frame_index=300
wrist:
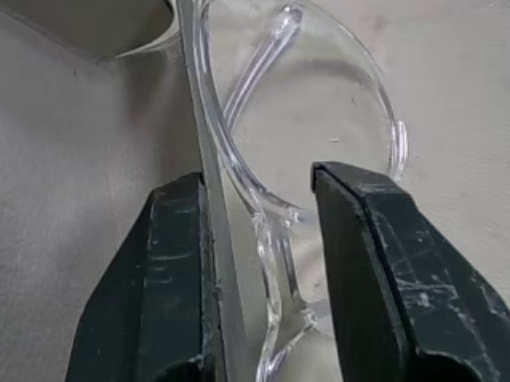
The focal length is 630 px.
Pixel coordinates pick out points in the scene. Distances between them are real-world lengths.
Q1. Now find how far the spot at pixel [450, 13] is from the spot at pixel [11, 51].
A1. 10.9 centimeters

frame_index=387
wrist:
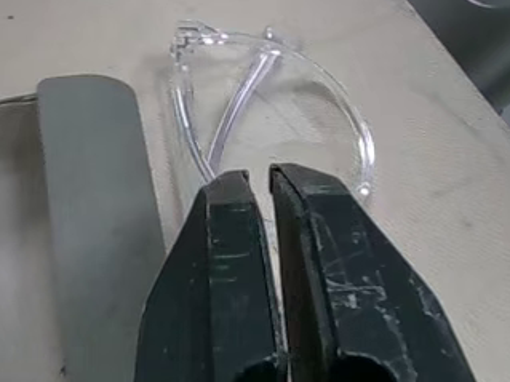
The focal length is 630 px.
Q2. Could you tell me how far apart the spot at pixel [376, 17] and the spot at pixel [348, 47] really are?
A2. 1.3 centimeters

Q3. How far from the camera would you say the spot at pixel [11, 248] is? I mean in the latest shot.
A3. 15.7 centimeters

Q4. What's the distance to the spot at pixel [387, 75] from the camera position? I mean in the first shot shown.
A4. 15.8 centimeters

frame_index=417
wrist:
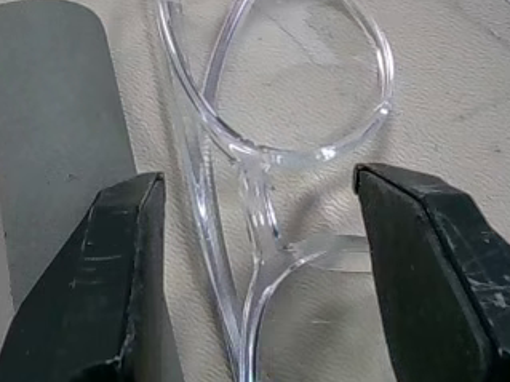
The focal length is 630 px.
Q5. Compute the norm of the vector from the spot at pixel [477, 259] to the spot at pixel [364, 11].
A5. 9.6 centimeters

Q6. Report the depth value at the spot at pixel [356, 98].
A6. 15.2 centimeters

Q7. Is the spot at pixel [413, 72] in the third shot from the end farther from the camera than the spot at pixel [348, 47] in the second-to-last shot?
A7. No

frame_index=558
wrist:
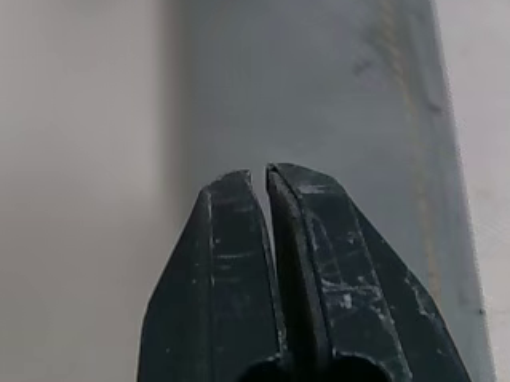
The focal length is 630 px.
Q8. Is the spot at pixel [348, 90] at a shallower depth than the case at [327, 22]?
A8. Yes

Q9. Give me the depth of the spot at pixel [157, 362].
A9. 6.3 centimeters

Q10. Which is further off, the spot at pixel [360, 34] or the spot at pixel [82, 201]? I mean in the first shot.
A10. The spot at pixel [360, 34]

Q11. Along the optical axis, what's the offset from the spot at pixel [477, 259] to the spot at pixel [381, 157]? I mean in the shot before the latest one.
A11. 7.2 centimeters

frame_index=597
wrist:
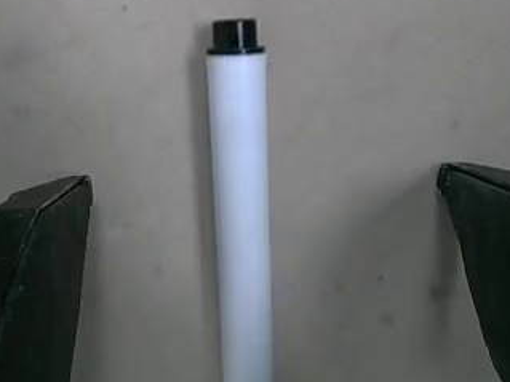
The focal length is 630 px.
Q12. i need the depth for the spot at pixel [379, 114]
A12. 11.5 centimeters

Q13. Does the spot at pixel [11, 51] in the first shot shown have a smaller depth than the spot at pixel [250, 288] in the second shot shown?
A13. No

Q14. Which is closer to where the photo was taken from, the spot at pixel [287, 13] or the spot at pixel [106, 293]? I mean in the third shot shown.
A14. The spot at pixel [106, 293]

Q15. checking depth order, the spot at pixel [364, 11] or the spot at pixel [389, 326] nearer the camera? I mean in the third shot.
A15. The spot at pixel [389, 326]

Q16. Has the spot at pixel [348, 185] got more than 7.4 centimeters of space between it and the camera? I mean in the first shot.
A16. Yes

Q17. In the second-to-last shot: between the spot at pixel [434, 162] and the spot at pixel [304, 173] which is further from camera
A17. The spot at pixel [434, 162]

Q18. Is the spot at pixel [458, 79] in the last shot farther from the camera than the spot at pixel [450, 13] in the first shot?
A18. No

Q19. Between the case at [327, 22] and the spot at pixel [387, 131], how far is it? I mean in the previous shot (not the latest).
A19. 3.8 centimeters

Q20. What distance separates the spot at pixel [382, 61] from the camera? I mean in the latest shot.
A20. 11.3 centimeters

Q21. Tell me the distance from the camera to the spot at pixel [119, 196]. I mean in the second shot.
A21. 13.4 centimeters

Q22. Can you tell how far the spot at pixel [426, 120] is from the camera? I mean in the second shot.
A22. 17.5 centimeters

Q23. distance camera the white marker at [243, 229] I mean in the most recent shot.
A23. 10.8 centimeters

